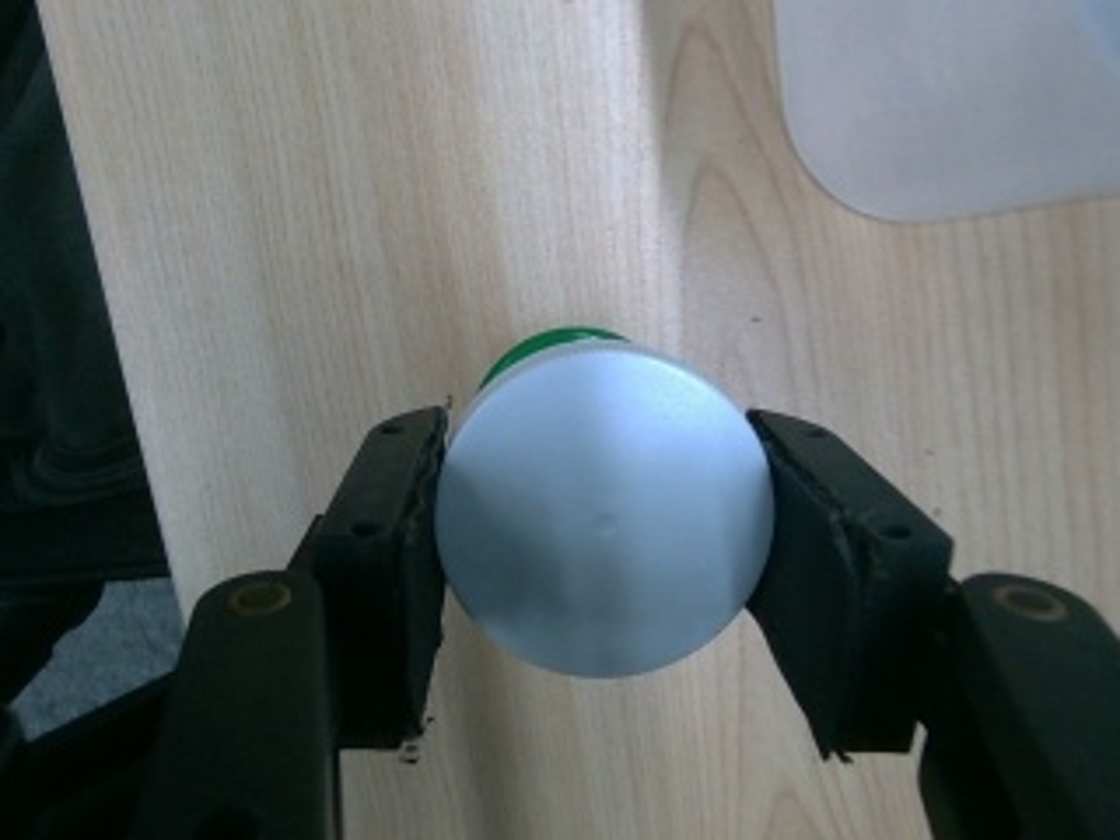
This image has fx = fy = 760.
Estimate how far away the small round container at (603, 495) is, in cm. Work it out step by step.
Actual size ≈ 4.0 cm
Opposite edges: (529, 661), (678, 363)
Size in pixels = √((678 − 529)² + (661 − 363)²) = 333 px
Distance from the camera = focal length × actual size ÷ size in pixels = 760 × 4.0 ÷ 333 = 9.1 cm
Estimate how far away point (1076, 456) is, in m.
0.170
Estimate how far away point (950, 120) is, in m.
0.158
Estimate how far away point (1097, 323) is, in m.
0.165
